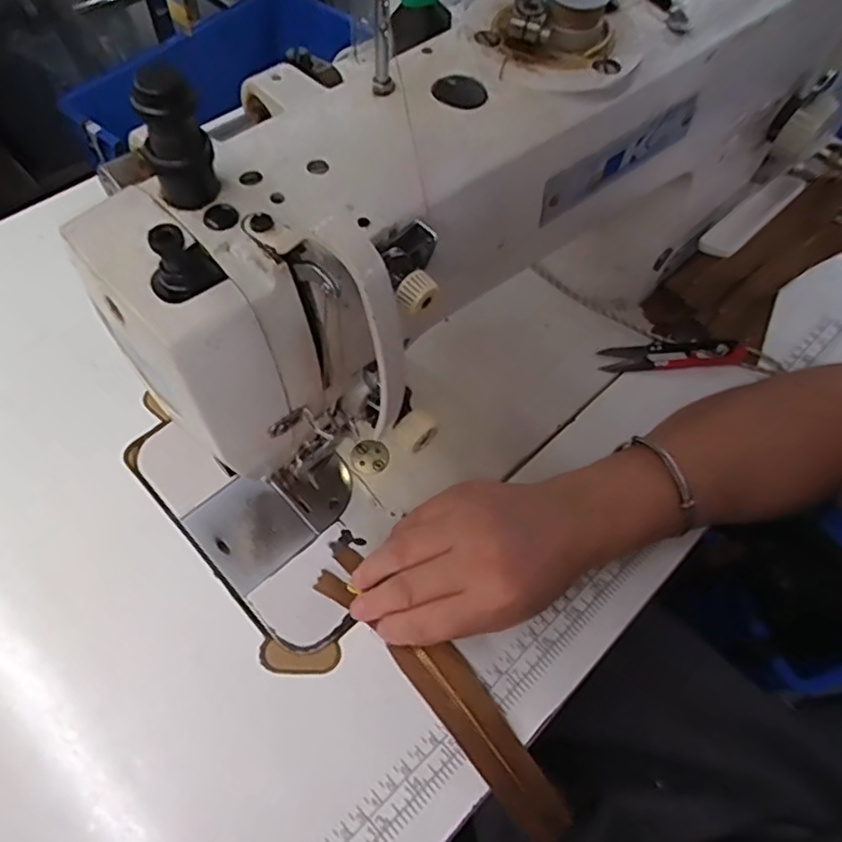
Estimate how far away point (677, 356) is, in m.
0.460
